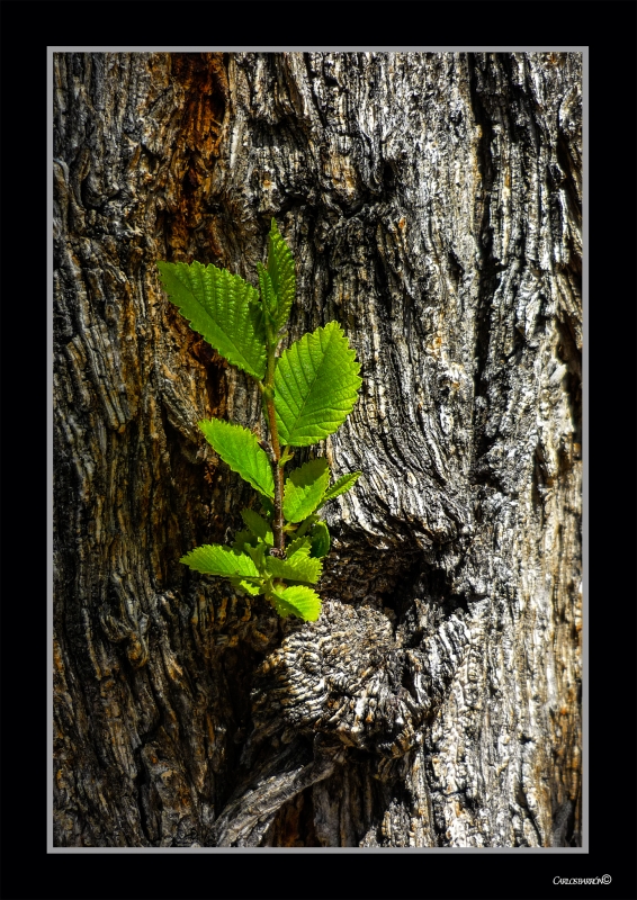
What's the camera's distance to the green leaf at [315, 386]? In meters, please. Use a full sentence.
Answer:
From the viewpoint of this photo, the green leaf at [315, 386] is 0.355 meters away.
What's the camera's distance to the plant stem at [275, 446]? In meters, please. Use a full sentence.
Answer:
From the viewpoint of this photo, the plant stem at [275, 446] is 0.363 meters away.
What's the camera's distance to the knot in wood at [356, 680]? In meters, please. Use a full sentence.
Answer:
From the viewpoint of this photo, the knot in wood at [356, 680] is 0.391 meters away.
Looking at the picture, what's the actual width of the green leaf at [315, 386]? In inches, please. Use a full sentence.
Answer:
The true width of the green leaf at [315, 386] is 1.4 inches.
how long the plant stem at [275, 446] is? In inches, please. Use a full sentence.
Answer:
The overall length of the plant stem at [275, 446] works out to 3.8 inches.
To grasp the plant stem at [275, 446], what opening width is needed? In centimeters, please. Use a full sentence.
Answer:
The plant stem at [275, 446] is roughly 0.3 centimeters across.
